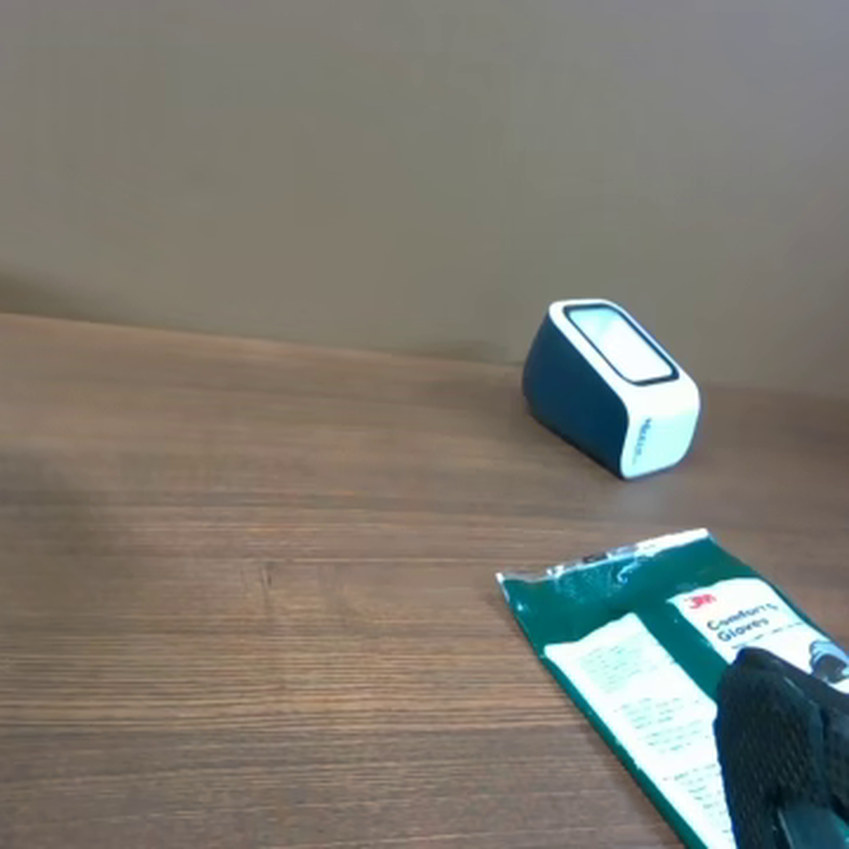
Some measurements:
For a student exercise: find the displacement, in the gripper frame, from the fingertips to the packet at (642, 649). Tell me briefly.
Estimate: 4 centimetres right, 1 centimetre up and 0 centimetres forward.
